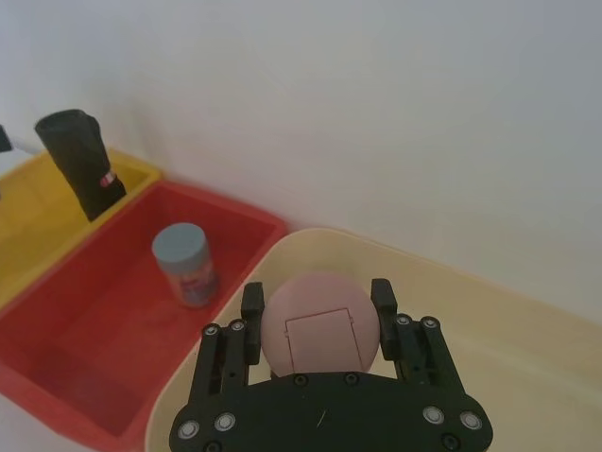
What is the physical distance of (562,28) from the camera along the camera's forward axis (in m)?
0.190

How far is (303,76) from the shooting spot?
0.288 metres

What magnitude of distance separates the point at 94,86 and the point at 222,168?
0.601ft

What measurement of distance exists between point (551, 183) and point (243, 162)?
0.272 m

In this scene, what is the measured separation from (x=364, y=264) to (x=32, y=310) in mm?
310

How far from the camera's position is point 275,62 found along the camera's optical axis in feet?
0.962

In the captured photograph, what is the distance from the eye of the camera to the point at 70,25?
38.0 cm

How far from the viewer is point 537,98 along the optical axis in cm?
21.7

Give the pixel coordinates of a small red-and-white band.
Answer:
(107, 180)

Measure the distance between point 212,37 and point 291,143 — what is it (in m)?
0.109

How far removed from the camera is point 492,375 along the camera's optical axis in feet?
1.072

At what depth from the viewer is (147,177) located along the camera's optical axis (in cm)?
45.2

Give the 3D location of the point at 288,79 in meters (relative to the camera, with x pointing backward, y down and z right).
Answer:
(-0.298, -0.117, -0.010)

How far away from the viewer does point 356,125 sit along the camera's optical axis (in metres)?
0.294

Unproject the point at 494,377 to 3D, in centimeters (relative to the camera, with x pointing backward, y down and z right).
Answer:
(-32.6, 13.5, 17.2)

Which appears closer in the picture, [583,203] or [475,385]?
[583,203]

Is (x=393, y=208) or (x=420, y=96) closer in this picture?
(x=420, y=96)

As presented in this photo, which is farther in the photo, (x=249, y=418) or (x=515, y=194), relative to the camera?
(x=515, y=194)
